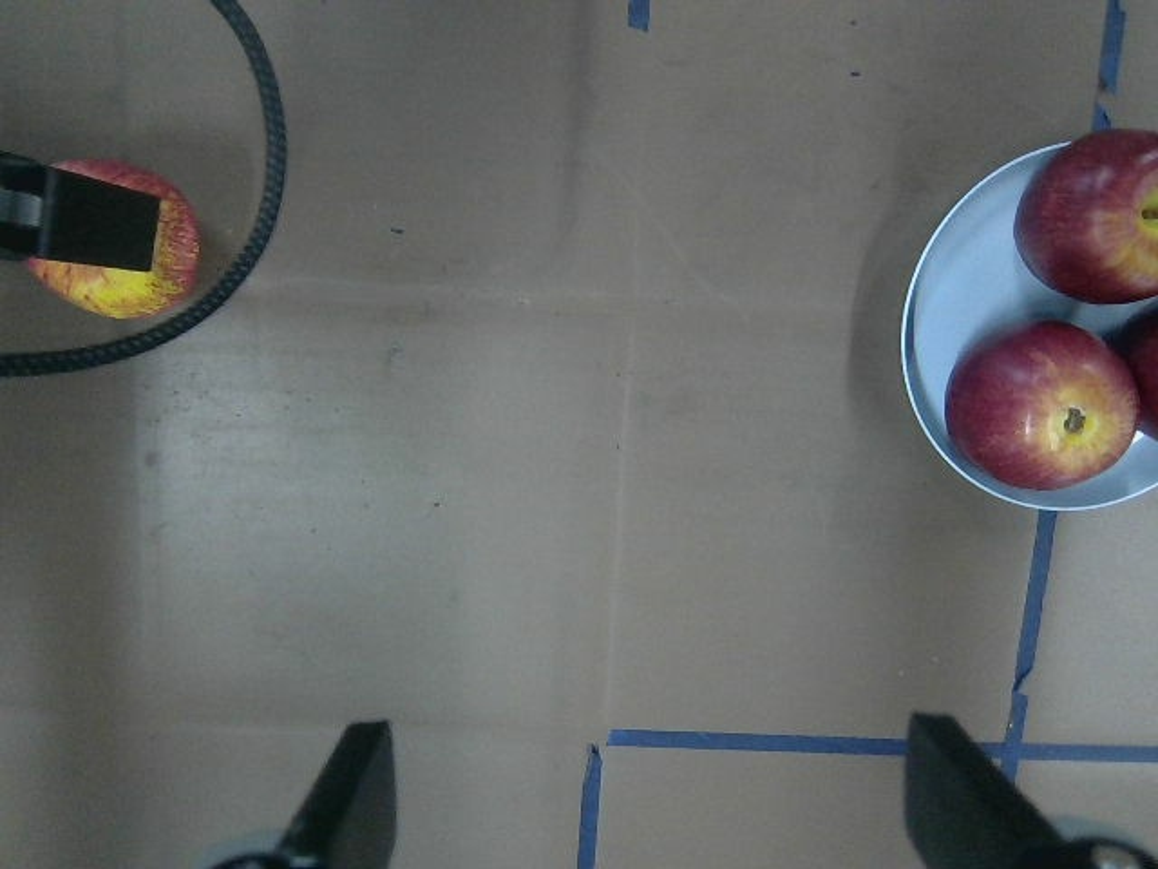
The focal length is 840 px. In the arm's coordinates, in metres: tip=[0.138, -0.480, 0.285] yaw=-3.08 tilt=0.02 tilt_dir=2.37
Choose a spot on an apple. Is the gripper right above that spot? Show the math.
Apple: at (1039, 399)
Spot straight below the gripper: (601, 488)
Gap right in the picture ≈ 0.192 m
Gap up in the picture ≈ 0.049 m
Picture right, in the arm's axes = (cos(yaw), sin(yaw)) = (cos(-3.08), sin(-3.08)) = (-0.998, -0.062)
Picture up, in the arm's axes = (-sin(yaw), cos(yaw)) = (0.062, -0.998)
Move = gap right · picture right + gap up · picture up = 0.192 · (-0.998, -0.062) + 0.049 · (0.062, -0.998) = (-0.189, -0.061) m
Goal = tip + move = (0.138, -0.480) + (-0.189, -0.061) = (-0.051, -0.541) m
Distance to move = √((-0.189)² + (-0.061)²) = 0.199 m
Lined up (within 0.02 m)? 0.199 ≥ 0.02, so no
